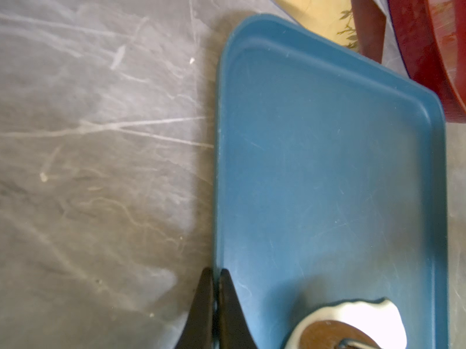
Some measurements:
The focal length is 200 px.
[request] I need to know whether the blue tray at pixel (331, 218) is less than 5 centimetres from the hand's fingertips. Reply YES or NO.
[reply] NO
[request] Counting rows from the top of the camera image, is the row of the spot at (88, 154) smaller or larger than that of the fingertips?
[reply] smaller
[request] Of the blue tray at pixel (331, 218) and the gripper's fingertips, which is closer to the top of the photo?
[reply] the blue tray at pixel (331, 218)
